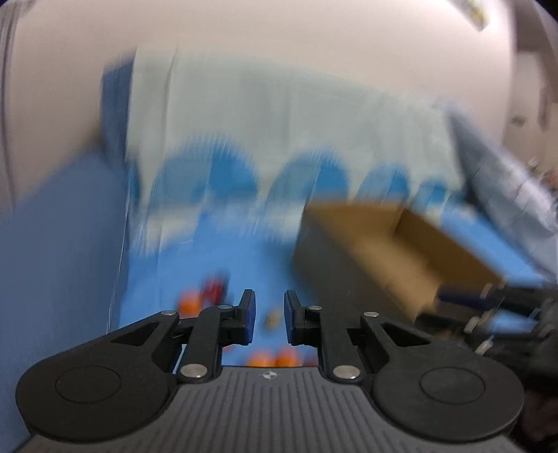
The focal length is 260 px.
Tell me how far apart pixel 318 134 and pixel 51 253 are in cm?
66.3

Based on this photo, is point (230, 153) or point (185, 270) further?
point (230, 153)

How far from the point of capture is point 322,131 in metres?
0.672

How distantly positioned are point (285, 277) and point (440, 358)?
428 mm

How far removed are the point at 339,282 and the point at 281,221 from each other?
12.01 inches

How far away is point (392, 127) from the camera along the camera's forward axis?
756 mm

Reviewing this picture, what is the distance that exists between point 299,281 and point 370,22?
94.7 centimetres

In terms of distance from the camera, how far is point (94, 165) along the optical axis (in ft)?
1.438

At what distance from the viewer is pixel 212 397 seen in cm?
5.0

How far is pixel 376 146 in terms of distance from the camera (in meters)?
0.759

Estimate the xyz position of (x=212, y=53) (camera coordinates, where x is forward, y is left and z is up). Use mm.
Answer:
(495, 138, 427)

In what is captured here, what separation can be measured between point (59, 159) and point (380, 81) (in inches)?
41.02

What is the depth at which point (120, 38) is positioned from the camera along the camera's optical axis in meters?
0.472

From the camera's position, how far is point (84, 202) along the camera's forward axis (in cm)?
33.5

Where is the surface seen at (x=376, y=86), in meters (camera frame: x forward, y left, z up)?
(0.681, -0.333, 0.470)

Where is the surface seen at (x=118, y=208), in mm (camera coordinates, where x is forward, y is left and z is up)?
(444, 299, 49)

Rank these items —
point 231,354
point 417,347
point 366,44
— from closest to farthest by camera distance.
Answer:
point 417,347
point 231,354
point 366,44

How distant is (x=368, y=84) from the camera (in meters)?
0.669

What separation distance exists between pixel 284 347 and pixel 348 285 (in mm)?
131

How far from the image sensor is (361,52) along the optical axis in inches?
28.44

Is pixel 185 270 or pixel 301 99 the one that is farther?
pixel 301 99

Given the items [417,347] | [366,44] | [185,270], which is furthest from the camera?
[366,44]

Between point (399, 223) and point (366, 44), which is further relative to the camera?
point (366, 44)
